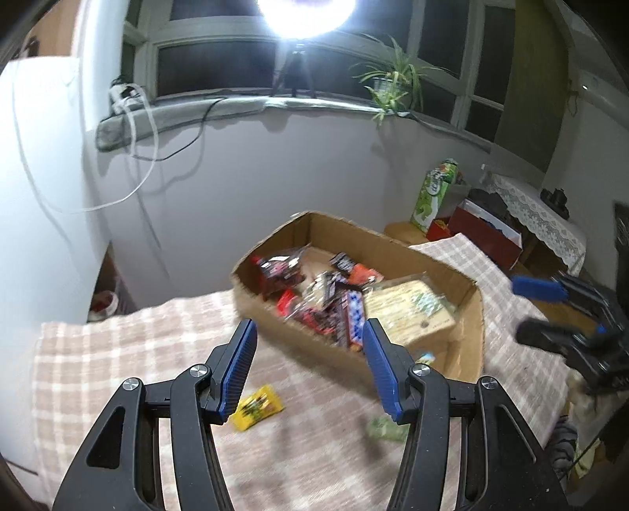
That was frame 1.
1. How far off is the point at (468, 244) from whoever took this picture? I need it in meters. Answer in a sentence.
In camera coordinates, the point at (468, 244) has a depth of 0.439m.
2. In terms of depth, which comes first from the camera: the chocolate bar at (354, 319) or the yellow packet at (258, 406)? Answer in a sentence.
Comparing the chocolate bar at (354, 319) with the yellow packet at (258, 406), the nearer to the camera is the yellow packet.
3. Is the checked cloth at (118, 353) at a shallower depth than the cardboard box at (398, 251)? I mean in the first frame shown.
Yep.
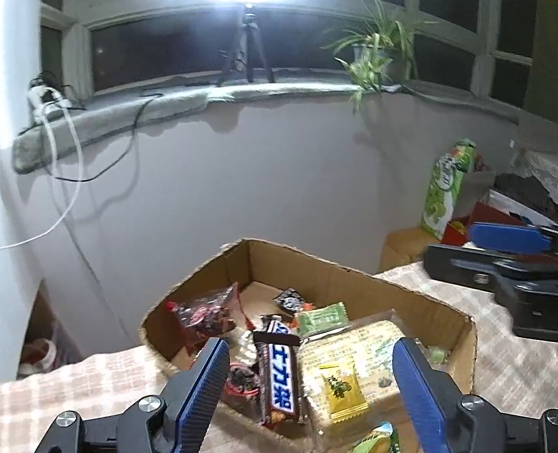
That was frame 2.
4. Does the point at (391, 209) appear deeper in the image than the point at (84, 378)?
Yep.
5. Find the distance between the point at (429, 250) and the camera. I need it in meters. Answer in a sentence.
As far as I can tell, the point at (429, 250) is 0.140m from the camera.
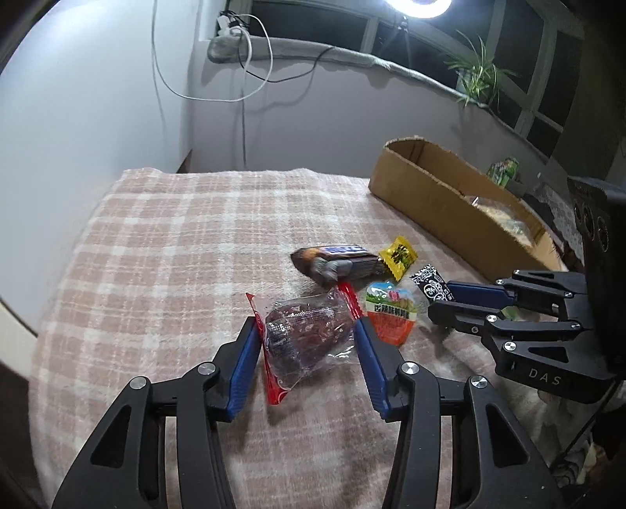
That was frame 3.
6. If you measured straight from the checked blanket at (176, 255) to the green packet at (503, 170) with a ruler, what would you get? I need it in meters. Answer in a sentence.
A string stretched from the checked blanket at (176, 255) to the green packet at (503, 170) would measure 1.092m.
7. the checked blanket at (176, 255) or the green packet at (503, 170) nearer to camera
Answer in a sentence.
Between the checked blanket at (176, 255) and the green packet at (503, 170), the lens is nearest to the checked blanket.
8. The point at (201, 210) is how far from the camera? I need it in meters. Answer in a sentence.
The z-distance from the camera to the point at (201, 210) is 0.206m.
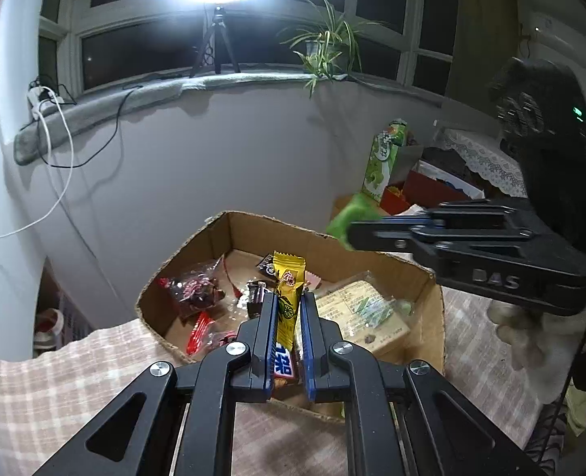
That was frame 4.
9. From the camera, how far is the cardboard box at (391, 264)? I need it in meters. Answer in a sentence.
From where the picture was taken, the cardboard box at (391, 264) is about 0.254m away.
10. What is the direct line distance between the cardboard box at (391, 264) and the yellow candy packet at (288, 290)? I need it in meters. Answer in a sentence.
The distance separating the cardboard box at (391, 264) and the yellow candy packet at (288, 290) is roughly 0.176m.
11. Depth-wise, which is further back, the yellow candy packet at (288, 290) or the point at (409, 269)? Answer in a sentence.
Of the yellow candy packet at (288, 290) and the point at (409, 269), the more distant from the viewpoint is the point at (409, 269).
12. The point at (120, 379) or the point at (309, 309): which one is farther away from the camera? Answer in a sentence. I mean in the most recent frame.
Comparing how far the point at (120, 379) and the point at (309, 309) are from the camera, the farther is the point at (120, 379).
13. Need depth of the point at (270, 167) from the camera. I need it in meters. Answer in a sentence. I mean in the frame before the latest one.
Looking through the camera, the point at (270, 167) is about 0.677m away.
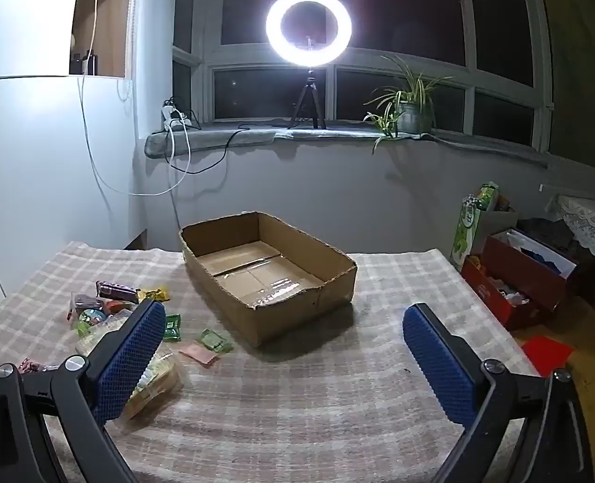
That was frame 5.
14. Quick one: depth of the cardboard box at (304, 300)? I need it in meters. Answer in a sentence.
The range from the camera to the cardboard box at (304, 300) is 0.323m.
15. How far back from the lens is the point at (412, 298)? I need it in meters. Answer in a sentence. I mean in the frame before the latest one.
Looking through the camera, the point at (412, 298) is about 0.262m away.
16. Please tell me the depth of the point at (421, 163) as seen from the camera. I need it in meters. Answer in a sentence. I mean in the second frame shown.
The camera sees the point at (421, 163) at a depth of 0.825m.
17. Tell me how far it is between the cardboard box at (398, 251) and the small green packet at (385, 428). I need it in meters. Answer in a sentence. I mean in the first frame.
The estimated distance from the small green packet at (385, 428) to the cardboard box at (398, 251) is 0.215m.
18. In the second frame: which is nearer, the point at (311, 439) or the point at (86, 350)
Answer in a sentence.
Of the two, the point at (311, 439) and the point at (86, 350), the one nearest the camera is the point at (311, 439).
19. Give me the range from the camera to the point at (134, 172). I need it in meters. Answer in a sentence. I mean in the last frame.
The point at (134, 172) is at a depth of 0.814m.
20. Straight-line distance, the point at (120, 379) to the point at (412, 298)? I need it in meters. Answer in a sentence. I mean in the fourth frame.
From the point at (120, 379) to the point at (412, 298) it is 0.329m.
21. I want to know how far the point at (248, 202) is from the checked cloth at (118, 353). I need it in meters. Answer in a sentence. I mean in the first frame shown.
The vector from the point at (248, 202) to the checked cloth at (118, 353) has a length of 0.525m.
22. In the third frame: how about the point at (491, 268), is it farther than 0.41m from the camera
Nope.
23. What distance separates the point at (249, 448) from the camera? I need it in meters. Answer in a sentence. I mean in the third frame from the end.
The point at (249, 448) appears at a camera distance of 0.092m.
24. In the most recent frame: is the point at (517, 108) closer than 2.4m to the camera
Yep.
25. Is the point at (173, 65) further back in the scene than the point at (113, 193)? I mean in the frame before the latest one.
Yep.
